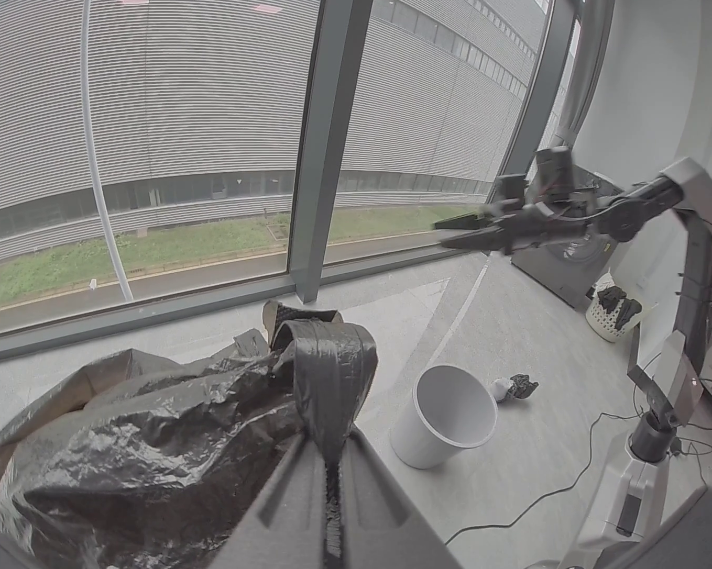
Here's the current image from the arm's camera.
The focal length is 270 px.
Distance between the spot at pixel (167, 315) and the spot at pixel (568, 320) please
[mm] Roughly 2173 millimeters.
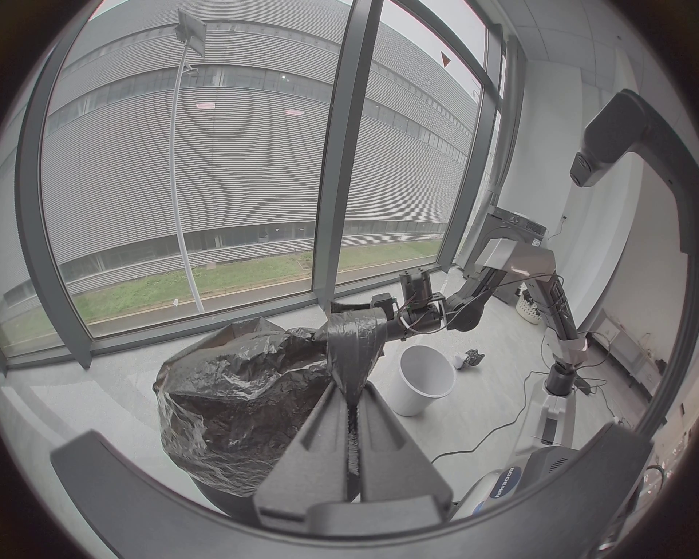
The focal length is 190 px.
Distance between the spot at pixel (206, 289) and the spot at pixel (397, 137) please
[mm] Roughly 1352 millimeters.
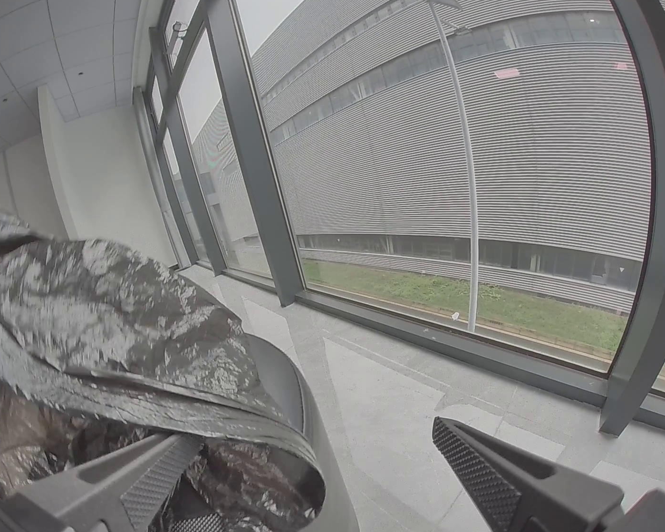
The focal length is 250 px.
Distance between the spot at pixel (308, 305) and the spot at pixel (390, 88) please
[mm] Roughly 1045 millimeters.
